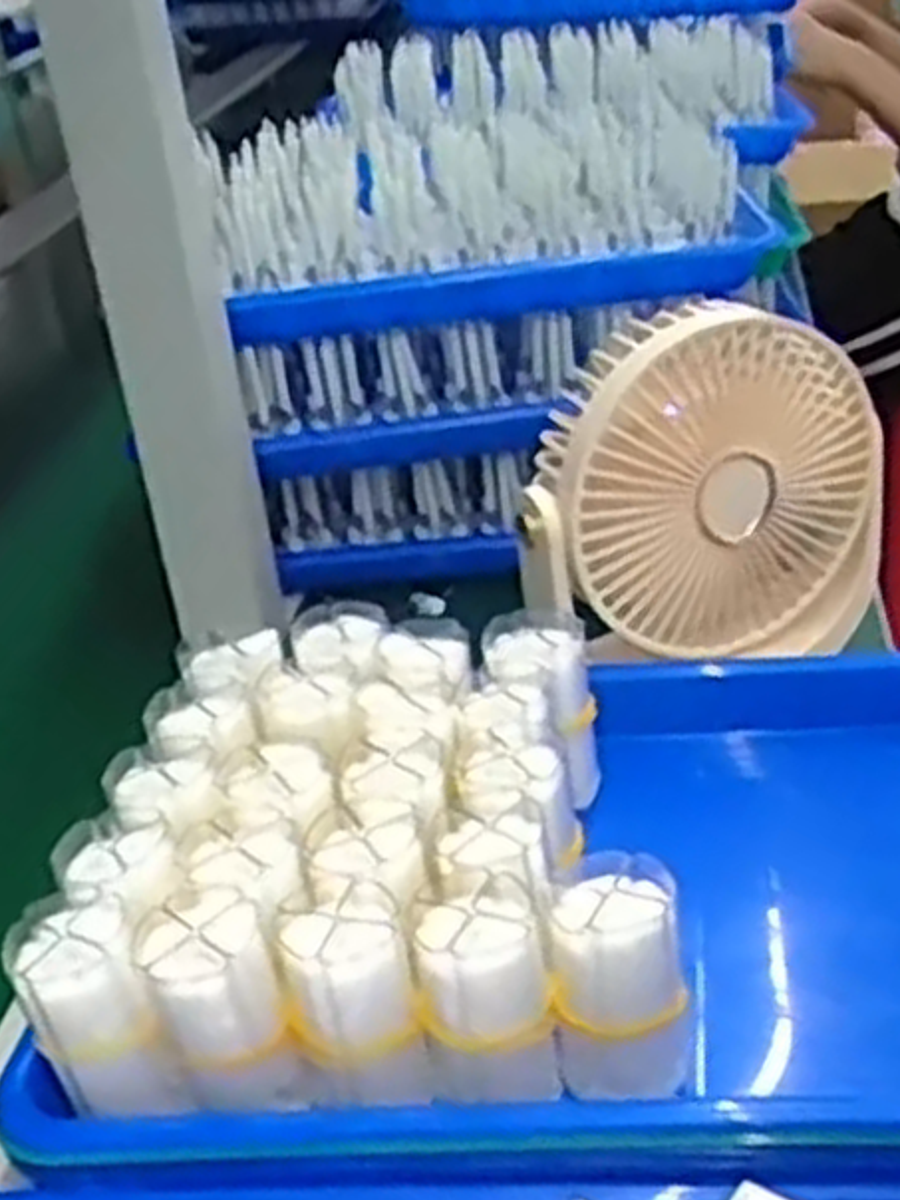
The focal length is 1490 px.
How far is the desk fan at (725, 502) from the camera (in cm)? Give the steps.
Endpoints: (523, 490), (883, 488)
Real span ≈ 15.2 cm
Span in the image = √((883 - 523)² + (490 - 488)²) = 360 px
Distance from the camera = focal length × real span / span in the image = 1490 × 15.2 / 360 = 62.9 cm
